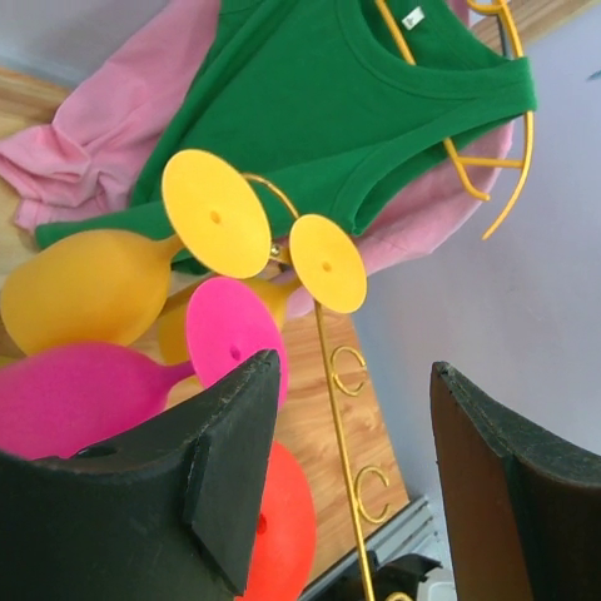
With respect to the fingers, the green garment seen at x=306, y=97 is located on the left.
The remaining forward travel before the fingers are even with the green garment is 38.4 cm.
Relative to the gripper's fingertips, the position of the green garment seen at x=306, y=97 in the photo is higher.
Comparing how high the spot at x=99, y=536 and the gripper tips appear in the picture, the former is lower.
